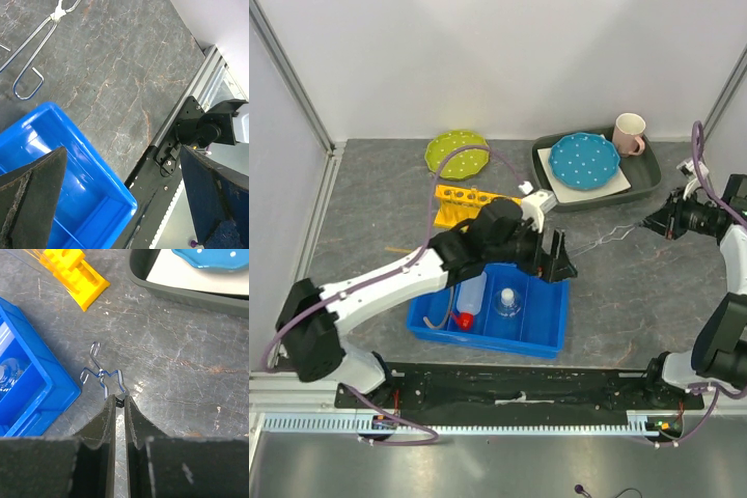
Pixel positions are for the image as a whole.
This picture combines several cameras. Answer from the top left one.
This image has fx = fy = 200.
What's the z-distance of the bin @ (83,174) from the camera? No need to be exact. Don't use digits. Thirty-four centimetres.
Distance of the surface at (193,200) from the lens? No need to be exact. Don't use digits. Twelve centimetres.
What distance is the surface at (74,195) from the camera at? No need to be exact. Don't use digits. Thirty-three centimetres.
Which is closest to the camera between the surface at (178,142) and the surface at (98,35)? The surface at (98,35).
Distance of the surface at (49,94) from the lens? No need to be exact. Don't use digits. Thirty-three centimetres.
Guess how far the surface at (94,13) is from the lens. No need to be exact. Don't use digits. Thirty-eight centimetres.
